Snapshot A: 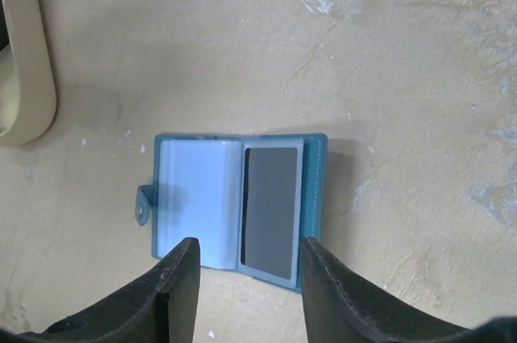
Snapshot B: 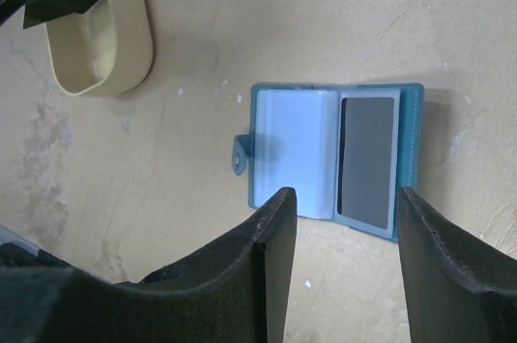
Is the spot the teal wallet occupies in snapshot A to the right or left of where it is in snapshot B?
Left.

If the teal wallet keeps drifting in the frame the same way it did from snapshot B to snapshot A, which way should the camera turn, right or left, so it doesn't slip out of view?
Left.

